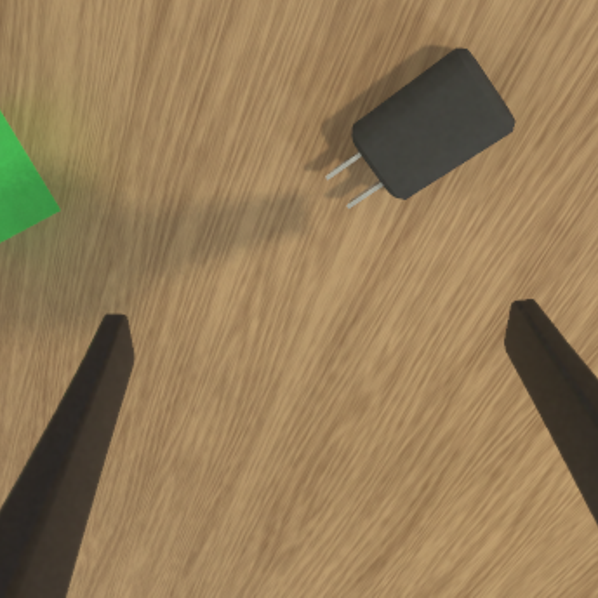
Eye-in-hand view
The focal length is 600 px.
Query: Left/right offset of the point at (254, 569) with respect to the end effector (millimeters)? Number only. Positive means left.
Result: 23
Query: Aligning with the charger. Lateral correction? Vertical correction (millimeters)? Number only. Positive means left and up.
Result: -39, 28
Query: Is the point at (301, 167) or the point at (157, 185) nearer my end effector?
Result: point at (301, 167)
Query: What forward advance puts the fingertips level with the charger (millimeters)? Number only.
Result: 68
Query: tell me up or down in the wrist image to point at the point at (254, 569)
Result: down
